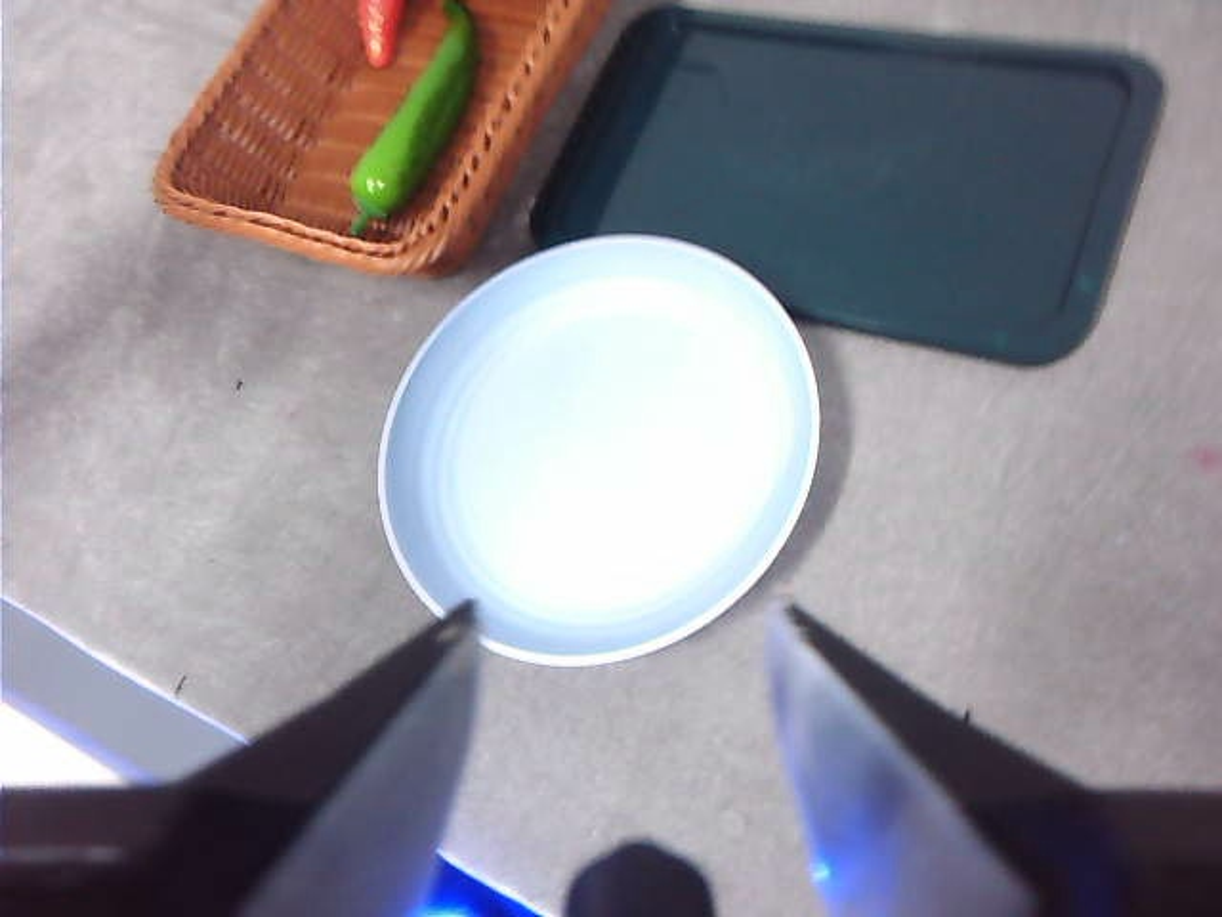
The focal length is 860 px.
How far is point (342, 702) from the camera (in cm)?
9.6
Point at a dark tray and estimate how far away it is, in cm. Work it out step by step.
Location: (863, 176)
Opposite edges: (583, 105), (1130, 222)
Size in the image = sqrt((1130 - 583)**2 + (222 - 105)**2) = 559 px
Real size ~ 27.1 cm
Depth = focal length * real size / size in the image = 860 * 27.1 / 559 = 41.7 cm
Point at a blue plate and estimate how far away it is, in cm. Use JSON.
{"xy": [602, 449], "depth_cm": 39.4}
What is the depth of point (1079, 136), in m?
0.38
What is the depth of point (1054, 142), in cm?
38.4
